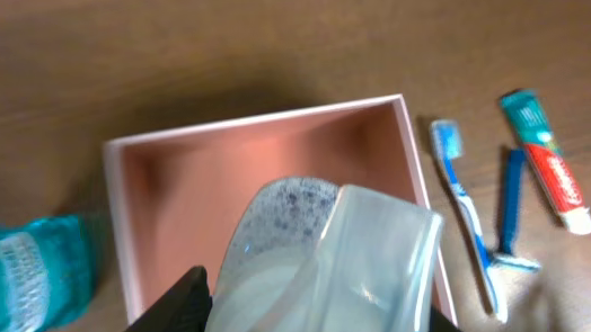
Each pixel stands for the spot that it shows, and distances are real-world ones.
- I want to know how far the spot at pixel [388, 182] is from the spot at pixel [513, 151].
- 158 mm
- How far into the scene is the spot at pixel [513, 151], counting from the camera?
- 365 mm
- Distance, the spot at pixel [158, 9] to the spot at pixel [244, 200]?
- 196 mm
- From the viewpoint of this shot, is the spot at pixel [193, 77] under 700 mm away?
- yes
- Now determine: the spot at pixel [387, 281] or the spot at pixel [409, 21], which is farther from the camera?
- the spot at pixel [409, 21]
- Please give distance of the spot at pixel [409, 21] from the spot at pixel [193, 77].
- 225 mm
